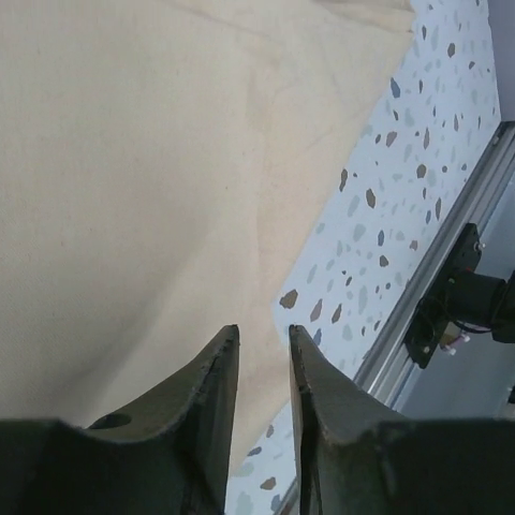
1. Relative to my gripper, is the cloth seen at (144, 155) on the left or the right?
Left.
2. Along the direction of approach, how far does the cloth lie ahead of the tips, in inches?
2.4 in.
